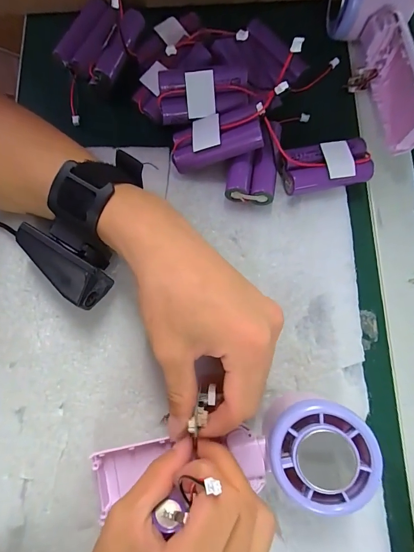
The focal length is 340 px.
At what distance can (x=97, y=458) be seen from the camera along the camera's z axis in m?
0.209

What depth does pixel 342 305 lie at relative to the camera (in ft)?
0.846

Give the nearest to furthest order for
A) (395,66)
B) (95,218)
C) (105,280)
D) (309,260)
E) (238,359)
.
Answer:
(238,359), (95,218), (105,280), (309,260), (395,66)

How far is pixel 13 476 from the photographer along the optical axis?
208mm

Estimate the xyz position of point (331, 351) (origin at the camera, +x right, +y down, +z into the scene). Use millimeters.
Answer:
(89, 55, 250)

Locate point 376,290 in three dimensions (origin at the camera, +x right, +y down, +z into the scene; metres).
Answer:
(0.131, 0.012, 0.275)

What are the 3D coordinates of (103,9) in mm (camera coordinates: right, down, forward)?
(-92, -233, 295)

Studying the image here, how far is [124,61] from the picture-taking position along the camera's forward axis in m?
0.276

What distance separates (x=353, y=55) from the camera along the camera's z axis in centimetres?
33.7

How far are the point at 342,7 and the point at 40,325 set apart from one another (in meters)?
0.358

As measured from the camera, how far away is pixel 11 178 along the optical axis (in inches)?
8.47

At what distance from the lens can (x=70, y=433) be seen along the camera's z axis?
0.219 m

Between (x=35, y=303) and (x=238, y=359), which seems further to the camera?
(x=35, y=303)

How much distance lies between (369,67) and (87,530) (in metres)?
0.421

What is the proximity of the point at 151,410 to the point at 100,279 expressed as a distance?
98 millimetres

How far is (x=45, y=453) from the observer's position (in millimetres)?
214

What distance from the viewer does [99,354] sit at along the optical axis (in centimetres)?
23.4

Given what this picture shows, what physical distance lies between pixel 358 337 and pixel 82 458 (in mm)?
212

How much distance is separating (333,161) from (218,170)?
8.6 cm

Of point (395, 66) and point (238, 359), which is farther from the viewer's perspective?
point (395, 66)

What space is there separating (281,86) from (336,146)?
73mm

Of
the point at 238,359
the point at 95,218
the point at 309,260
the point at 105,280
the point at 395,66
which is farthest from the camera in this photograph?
the point at 395,66

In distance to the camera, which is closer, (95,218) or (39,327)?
(95,218)
